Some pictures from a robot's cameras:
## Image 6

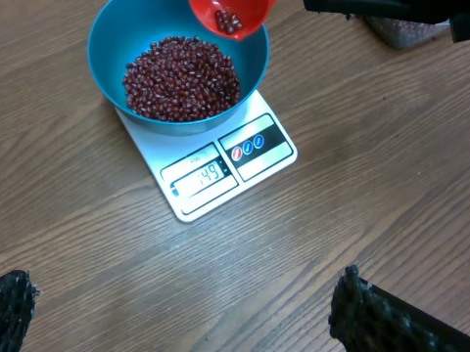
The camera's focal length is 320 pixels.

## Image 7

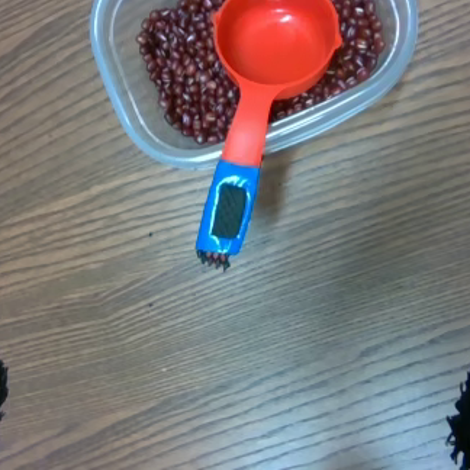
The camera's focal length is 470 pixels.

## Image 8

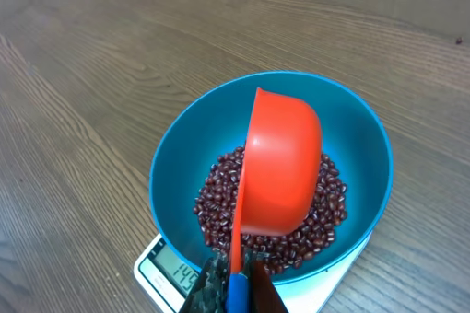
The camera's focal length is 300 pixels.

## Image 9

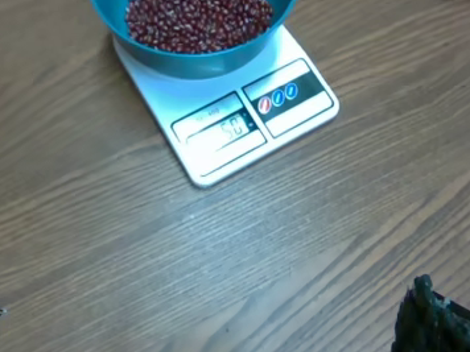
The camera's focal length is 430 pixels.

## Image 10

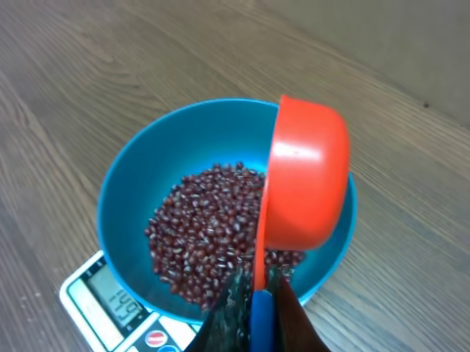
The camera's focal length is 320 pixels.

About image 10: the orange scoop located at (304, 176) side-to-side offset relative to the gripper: Right 0.5 inches.
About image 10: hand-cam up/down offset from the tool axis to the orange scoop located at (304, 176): Up 1.1 inches.
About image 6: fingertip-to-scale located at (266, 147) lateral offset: Right 3.4 inches.
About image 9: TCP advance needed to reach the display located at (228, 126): 11.1 inches.
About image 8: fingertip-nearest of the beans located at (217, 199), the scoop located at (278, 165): The scoop.
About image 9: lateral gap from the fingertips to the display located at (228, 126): Right 0.9 inches.
